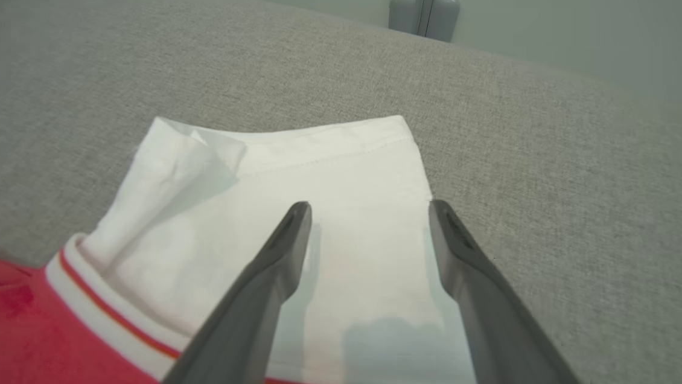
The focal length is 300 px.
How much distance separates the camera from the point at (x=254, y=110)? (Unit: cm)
15.0 cm
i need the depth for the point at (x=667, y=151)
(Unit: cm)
14.1 cm
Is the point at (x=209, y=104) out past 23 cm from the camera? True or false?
false
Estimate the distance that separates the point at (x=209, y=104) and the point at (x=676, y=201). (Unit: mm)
232 mm
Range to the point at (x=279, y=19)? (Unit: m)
0.191 m
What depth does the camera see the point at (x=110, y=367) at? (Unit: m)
0.096 m
